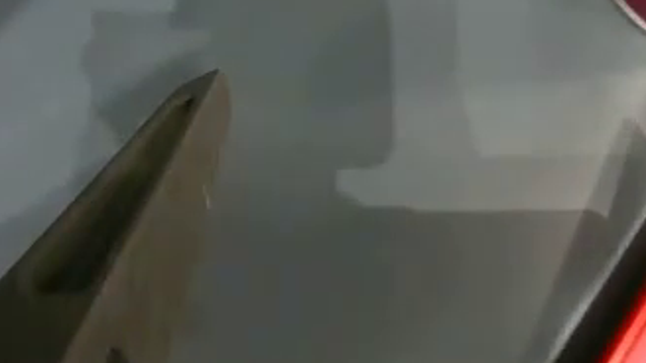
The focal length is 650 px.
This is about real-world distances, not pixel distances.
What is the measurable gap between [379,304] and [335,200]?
24mm

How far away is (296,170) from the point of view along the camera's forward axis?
0.467ft

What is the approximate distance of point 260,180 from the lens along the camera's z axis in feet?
0.469

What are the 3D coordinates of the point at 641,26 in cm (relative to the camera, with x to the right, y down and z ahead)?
(7.3, -3.5, 13.8)

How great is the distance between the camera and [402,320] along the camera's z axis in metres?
0.134

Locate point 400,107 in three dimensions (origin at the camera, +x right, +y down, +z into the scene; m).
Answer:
(0.017, -0.016, 0.142)

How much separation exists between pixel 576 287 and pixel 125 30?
11.4 centimetres

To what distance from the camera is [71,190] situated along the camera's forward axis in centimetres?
14.8

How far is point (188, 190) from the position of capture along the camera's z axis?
4.43 inches

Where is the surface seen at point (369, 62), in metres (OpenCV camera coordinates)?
(0.011, -0.027, 0.144)

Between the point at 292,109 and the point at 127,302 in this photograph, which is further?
the point at 292,109

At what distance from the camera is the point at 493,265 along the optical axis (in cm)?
13.4

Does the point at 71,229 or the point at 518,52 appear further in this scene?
the point at 518,52

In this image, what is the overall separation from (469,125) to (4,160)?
9.9 centimetres

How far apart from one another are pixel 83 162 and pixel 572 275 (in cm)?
10.6

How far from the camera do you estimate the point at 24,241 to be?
14.7 centimetres

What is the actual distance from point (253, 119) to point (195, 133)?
3.1 centimetres

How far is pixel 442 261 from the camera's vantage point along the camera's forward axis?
13.5cm

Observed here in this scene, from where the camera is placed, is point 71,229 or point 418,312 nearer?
point 71,229

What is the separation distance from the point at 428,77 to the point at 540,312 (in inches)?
2.20

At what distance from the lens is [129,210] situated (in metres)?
0.102
